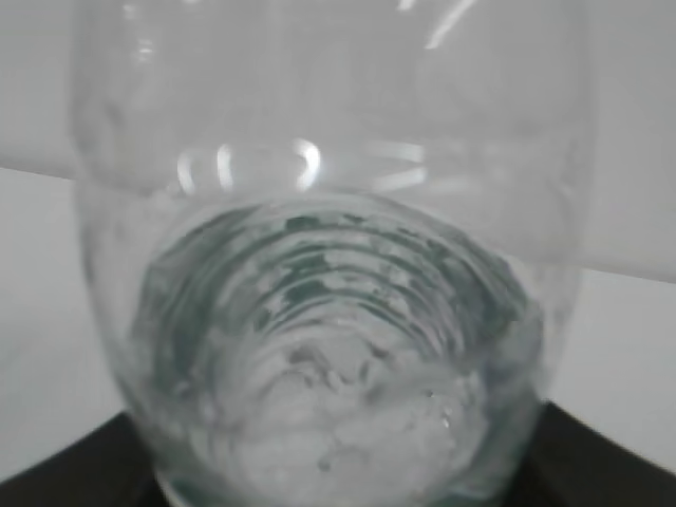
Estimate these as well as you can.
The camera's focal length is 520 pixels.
<question>Quick check: how far is the point at x=116, y=394 from the point at x=631, y=128? Measure in centimetres.</question>
<answer>44.8 cm</answer>
<question>Give an estimate of the distance between the point at x=649, y=450 and the point at x=544, y=177. Measure in centimetres.</question>
<answer>24.9 cm</answer>
<question>Tell me the distance from the camera to the point at x=631, y=128. Measure in centimetres.</question>
<answer>43.9 cm</answer>
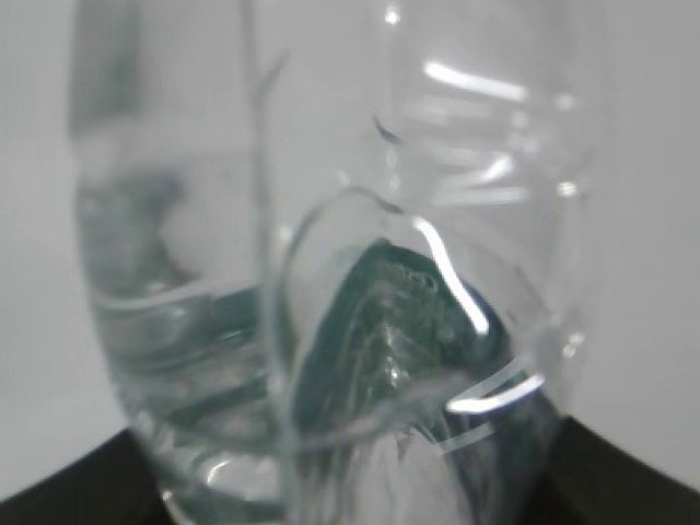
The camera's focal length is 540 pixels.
<question>Quick check: how far is the point at x=71, y=152 from the point at x=45, y=22? Measure in centimetres.</question>
<answer>6.3 cm</answer>
<question>Give an estimate of the distance between the point at x=54, y=176 and the point at x=648, y=340. Measure in centimetres.</question>
<answer>31.6 cm</answer>
<question>Tell me the distance from the camera to the point at x=648, y=340. Measure in centimetres.</question>
<answer>28.2 cm</answer>
